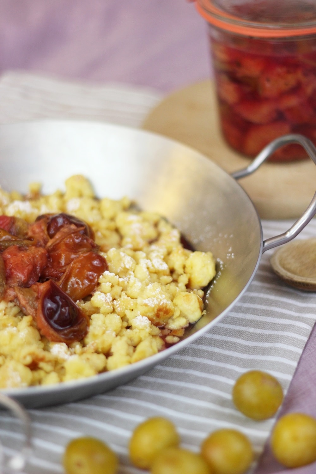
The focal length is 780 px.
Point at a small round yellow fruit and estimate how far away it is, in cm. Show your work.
Pixel: (257, 395)
Endpoints: (236, 380), (277, 408)
Apparent size = √((277 − 236)² + (408 − 380)²) = 50 px
Real size ≈ 2.7 cm
Depth = focal length × real size / apparent size = 780 × 2.7 / 50 = 42.1 cm
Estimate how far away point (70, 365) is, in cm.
42.3
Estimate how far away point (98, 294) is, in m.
0.471
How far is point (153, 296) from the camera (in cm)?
47.0
